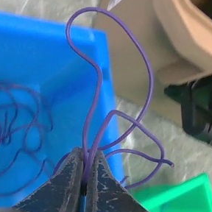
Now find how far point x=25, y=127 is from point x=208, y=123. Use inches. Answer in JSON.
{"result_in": 6.8}

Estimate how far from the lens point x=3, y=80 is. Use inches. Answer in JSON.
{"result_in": 12.1}

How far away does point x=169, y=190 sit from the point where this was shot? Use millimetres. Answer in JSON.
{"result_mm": 305}

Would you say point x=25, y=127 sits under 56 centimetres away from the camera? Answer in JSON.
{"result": true}

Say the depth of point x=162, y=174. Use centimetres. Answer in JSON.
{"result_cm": 41.2}

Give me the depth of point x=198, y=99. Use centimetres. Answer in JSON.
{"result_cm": 27.9}

